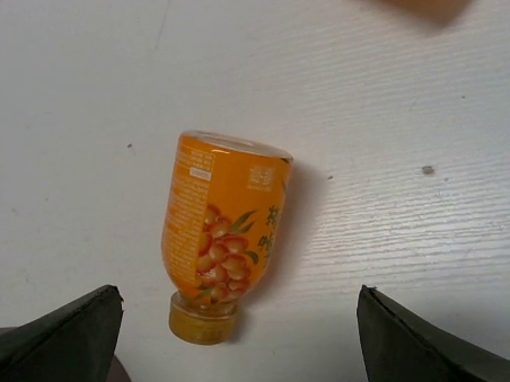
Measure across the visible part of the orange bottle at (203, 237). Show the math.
Real size: about 5.8 cm
Edge pixels: (163, 229), (269, 252)
Apparent size = sqrt((269 - 163)^2 + (252 - 229)^2) = 108 px
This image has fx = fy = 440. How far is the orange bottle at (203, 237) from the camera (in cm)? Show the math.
Depth = focal length * real size / apparent size = 440 * 5.8 / 108 = 23.6 cm
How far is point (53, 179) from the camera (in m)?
0.352
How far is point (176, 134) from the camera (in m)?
0.310
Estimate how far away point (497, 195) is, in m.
0.233
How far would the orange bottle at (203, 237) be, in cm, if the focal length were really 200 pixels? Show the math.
Depth = focal length * real size / apparent size = 200 * 5.8 / 108 = 10.7 cm
